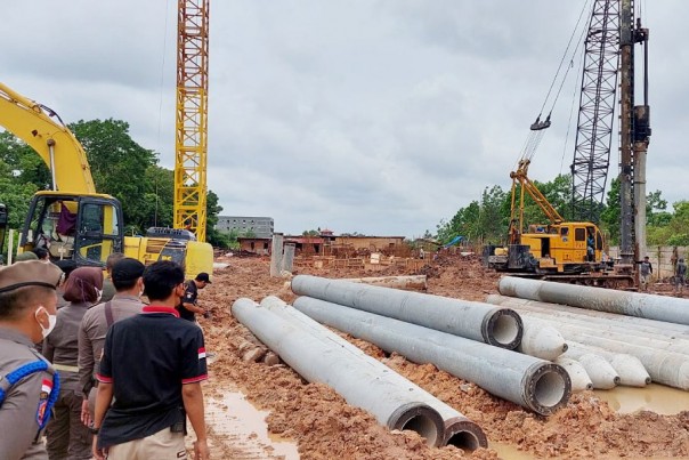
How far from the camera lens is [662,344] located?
8734 mm

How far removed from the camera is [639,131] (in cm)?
2405

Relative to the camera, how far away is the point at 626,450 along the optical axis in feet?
18.4

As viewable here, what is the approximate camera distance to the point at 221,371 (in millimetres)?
8352

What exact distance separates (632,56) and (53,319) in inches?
1058

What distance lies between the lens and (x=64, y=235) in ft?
32.9

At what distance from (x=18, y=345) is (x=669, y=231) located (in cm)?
4271

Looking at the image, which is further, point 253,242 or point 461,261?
point 253,242

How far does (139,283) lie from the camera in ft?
13.0

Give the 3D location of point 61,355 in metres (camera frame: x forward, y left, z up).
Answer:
(4.13, 2.04, -0.90)

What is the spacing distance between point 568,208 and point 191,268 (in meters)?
44.3

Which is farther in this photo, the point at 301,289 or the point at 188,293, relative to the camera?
the point at 301,289

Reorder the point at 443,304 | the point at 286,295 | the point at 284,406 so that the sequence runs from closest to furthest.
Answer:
1. the point at 284,406
2. the point at 443,304
3. the point at 286,295

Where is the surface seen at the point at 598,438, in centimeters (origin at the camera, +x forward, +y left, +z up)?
(575, -254, -209)

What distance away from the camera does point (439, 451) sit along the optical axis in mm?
4516

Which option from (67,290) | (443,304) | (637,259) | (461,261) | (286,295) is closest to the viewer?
(67,290)

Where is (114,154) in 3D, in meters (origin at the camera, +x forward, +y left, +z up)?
(44.78, 17.94, 5.88)

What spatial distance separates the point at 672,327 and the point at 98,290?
32.4ft

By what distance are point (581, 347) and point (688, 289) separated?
17151mm

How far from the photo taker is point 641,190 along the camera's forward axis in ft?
79.2

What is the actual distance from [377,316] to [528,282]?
20.8ft

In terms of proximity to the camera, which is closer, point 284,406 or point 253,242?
point 284,406

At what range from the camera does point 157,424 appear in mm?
2883
